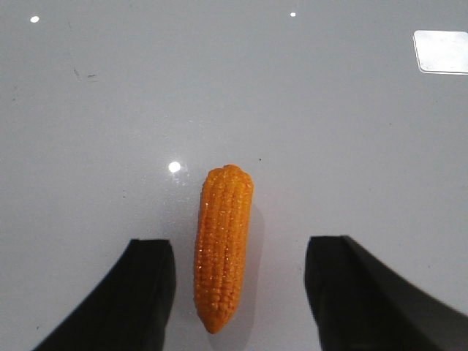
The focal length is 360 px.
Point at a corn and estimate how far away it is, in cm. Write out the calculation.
Position in the image: (228, 186)
Edges: (211, 333), (230, 164)
Apparent size = √((230 − 211)² + (333 − 164)²) = 170 px
True size ≈ 13.8 cm
Depth = focal length × true size / apparent size = 360 × 13.8 / 170 = 29.2 cm
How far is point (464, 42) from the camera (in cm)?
44.0
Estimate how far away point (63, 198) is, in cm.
35.7
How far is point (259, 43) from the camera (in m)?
0.46
